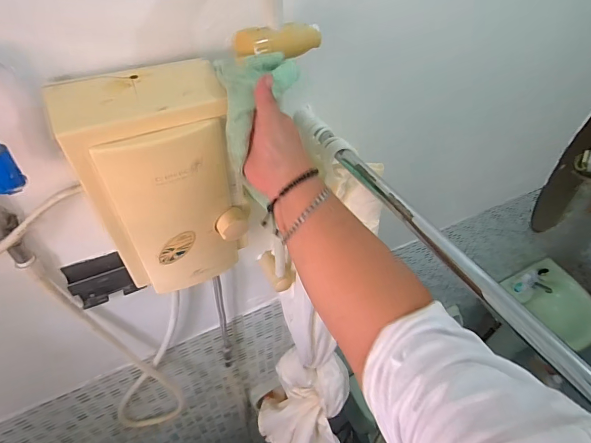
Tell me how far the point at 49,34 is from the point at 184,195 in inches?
7.89

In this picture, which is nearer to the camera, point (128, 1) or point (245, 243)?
point (128, 1)

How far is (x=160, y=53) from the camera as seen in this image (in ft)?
1.388

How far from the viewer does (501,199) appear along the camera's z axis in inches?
47.01

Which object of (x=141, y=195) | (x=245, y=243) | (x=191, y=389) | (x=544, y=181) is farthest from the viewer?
(x=544, y=181)

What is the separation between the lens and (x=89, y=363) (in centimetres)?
71.5

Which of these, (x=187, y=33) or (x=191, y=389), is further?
(x=191, y=389)

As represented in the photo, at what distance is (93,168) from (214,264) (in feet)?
0.741

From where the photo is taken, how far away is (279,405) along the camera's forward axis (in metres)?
1.026

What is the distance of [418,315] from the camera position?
0.307 meters

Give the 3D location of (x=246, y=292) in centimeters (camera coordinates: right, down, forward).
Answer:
(-10.5, 15.4, 81.1)

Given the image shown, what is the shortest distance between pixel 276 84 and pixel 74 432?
853mm

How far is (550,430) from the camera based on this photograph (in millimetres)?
180

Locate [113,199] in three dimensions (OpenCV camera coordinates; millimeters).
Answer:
(-191, -24, 402)

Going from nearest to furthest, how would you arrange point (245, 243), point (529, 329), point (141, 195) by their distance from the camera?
point (529, 329) < point (141, 195) < point (245, 243)

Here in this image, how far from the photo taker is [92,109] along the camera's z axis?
0.358 meters

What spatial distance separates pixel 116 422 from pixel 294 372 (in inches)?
16.33

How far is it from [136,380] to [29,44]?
2.155 feet

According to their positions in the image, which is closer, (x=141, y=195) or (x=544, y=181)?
(x=141, y=195)

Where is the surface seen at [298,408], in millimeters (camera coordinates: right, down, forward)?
(10, 500, 996)

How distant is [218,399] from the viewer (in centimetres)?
104.5

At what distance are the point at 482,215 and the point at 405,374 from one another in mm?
1073

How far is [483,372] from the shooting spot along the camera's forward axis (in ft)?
0.798
